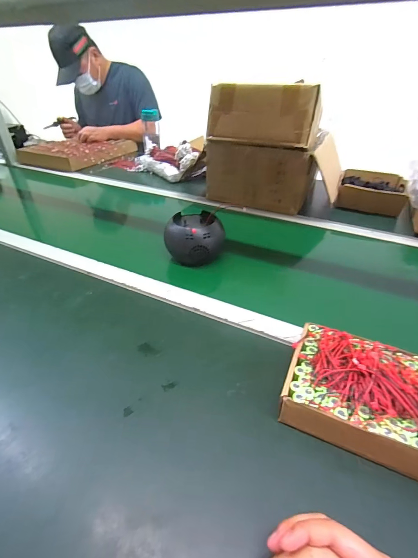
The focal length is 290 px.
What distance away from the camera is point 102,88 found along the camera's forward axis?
1445 mm

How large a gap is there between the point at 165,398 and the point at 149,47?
1.68m

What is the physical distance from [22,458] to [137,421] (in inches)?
4.98

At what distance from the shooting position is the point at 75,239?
165.1cm

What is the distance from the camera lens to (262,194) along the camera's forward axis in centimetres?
85.4

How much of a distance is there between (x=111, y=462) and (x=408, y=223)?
934 mm

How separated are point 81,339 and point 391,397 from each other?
0.43m

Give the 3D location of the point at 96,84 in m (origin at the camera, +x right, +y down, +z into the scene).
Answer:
(-0.539, -0.934, 1.409)

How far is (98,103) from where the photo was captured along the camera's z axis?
4.869 ft

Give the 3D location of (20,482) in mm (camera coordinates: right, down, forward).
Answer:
(-200, 215, 311)

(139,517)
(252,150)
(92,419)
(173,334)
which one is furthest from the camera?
(252,150)

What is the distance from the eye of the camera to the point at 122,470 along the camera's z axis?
321 mm

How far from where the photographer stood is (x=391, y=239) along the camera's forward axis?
2.549ft

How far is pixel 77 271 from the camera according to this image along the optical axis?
0.61 metres

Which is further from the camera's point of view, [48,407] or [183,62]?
[183,62]

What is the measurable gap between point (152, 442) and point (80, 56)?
5.268 ft

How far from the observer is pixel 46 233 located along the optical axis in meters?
1.53

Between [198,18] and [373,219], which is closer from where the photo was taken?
[373,219]

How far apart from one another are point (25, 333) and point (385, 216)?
95.6cm

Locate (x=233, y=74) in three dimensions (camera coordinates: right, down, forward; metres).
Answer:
(0.129, -1.093, 1.574)

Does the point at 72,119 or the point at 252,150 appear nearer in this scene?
the point at 252,150

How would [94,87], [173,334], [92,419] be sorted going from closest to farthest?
[92,419] < [173,334] < [94,87]

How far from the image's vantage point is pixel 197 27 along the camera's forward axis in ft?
4.77
